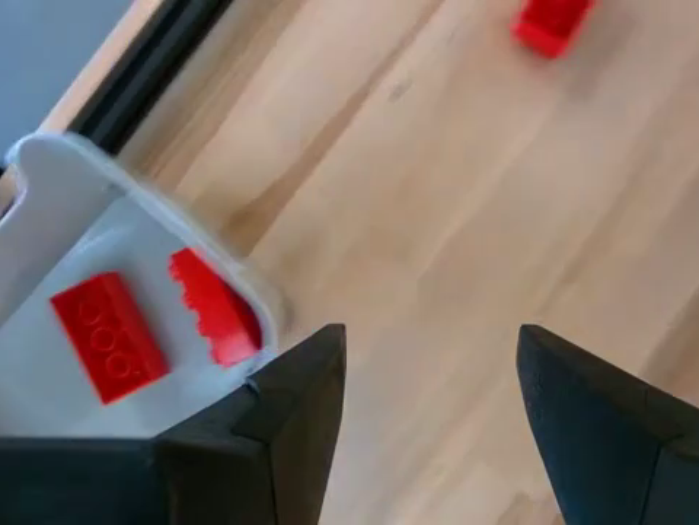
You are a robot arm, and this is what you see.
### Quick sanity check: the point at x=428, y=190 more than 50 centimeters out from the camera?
No.

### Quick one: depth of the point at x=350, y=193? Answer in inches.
It's about 10.9 inches away.

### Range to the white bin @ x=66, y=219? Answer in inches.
10.4 inches.

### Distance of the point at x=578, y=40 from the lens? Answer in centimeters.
Approximately 26.3 centimeters.

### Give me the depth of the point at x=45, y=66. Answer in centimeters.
Around 33.2 centimeters.

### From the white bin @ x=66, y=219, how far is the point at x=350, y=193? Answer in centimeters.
Just about 15.1 centimeters.

